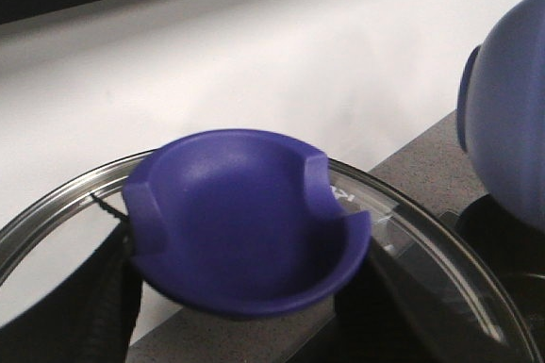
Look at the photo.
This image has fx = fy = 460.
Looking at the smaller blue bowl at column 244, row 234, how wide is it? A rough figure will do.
5 centimetres.
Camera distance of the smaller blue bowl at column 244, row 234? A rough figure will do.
11 centimetres.
